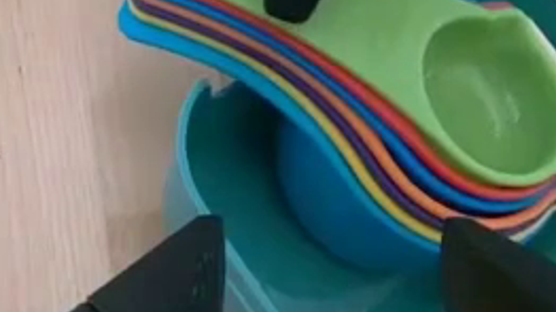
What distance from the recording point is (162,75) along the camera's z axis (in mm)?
242

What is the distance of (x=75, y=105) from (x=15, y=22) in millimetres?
35

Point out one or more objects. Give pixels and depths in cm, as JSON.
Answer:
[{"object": "measuring cups", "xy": [433, 122], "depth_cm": 18.1}]

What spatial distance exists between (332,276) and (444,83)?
0.259ft

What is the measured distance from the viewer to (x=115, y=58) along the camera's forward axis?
0.237 m

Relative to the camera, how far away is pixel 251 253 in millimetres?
227

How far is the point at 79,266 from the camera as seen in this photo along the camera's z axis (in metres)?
0.210

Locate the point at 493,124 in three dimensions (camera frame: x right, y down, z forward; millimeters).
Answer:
(61, -9, 197)

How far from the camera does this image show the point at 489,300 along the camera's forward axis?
0.087 meters

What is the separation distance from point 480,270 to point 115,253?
14.9 cm

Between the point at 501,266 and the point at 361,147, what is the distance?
9.9 cm

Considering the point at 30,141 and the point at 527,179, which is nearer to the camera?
the point at 527,179

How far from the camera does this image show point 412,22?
19.1 centimetres

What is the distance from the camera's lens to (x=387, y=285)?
24.3cm

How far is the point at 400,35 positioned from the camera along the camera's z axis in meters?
0.188

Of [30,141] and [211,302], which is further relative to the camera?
[30,141]

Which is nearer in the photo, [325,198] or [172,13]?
[172,13]

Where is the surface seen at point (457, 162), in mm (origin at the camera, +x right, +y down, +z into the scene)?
(47, 2, 181)
